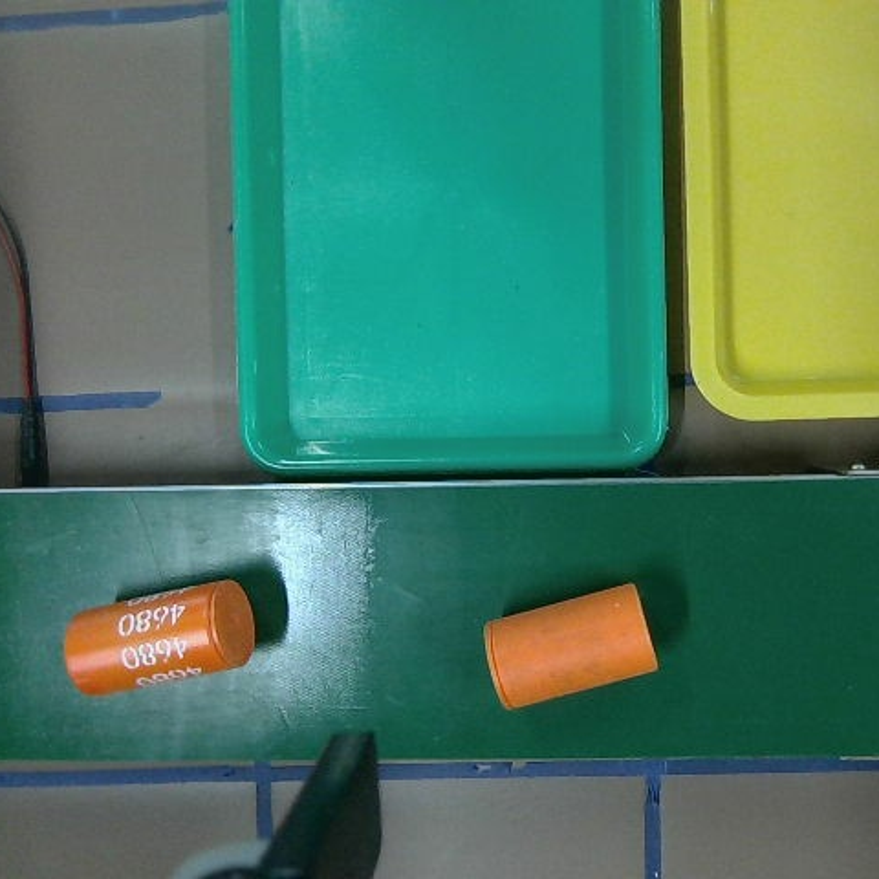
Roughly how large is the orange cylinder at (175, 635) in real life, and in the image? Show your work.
True size ≈ 9.6 cm
Endpoints: (64, 658), (253, 619)
Size in the image = √((253 − 64)² + (658 − 619)²) = 193 px
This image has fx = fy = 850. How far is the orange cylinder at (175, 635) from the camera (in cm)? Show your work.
Depth = focal length × true size / size in the image = 850 × 9.6 / 193 = 42.3 cm
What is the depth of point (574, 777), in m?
0.528
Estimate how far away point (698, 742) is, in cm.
45.7
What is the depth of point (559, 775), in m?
0.529
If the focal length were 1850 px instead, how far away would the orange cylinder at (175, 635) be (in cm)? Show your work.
Depth = focal length × true size / size in the image = 1850 × 9.6 / 193 = 92.0 cm
